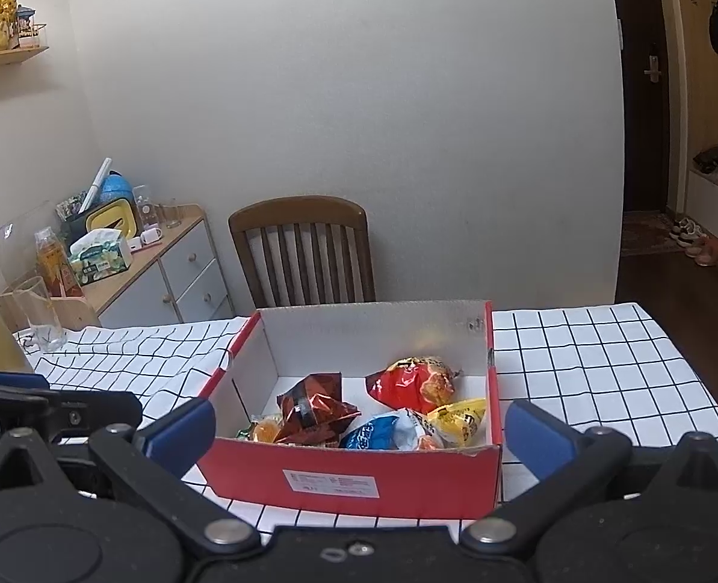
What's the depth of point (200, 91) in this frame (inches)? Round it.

45 inches

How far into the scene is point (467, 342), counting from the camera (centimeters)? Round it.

50 centimeters

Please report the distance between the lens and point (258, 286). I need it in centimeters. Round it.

141 centimeters

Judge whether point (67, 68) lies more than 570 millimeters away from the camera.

yep

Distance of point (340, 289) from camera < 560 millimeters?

nope

